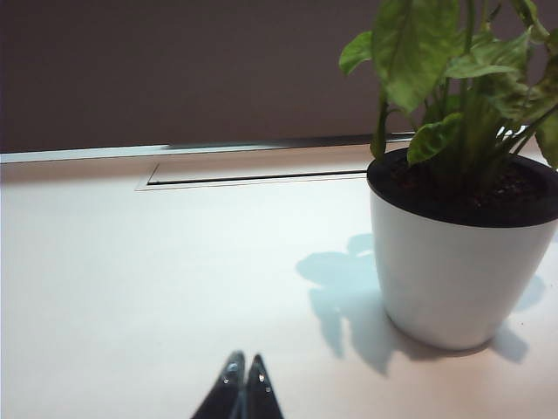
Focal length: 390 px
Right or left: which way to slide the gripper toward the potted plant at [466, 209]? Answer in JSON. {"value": "right"}
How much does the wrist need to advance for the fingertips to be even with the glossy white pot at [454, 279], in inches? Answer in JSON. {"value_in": 5.5}
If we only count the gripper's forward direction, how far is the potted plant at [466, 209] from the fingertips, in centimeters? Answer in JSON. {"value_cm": 14.6}
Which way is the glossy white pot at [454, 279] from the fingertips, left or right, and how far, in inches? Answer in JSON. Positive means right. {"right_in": 4.6}
